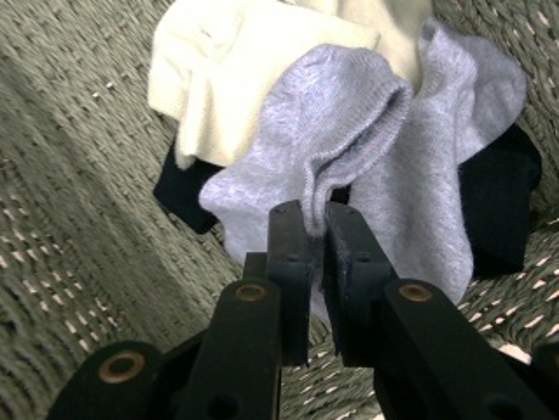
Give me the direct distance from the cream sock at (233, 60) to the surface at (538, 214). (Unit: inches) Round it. about 7 inches
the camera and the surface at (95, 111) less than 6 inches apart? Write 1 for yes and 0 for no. 0
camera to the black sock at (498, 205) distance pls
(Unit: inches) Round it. about 6 inches
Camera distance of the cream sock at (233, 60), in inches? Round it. about 7 inches
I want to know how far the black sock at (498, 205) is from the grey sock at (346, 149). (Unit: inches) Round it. about 3 inches
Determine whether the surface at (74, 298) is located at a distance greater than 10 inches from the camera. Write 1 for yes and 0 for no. 0
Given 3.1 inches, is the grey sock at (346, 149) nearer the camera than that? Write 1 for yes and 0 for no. 0
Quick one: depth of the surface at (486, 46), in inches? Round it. about 6 inches
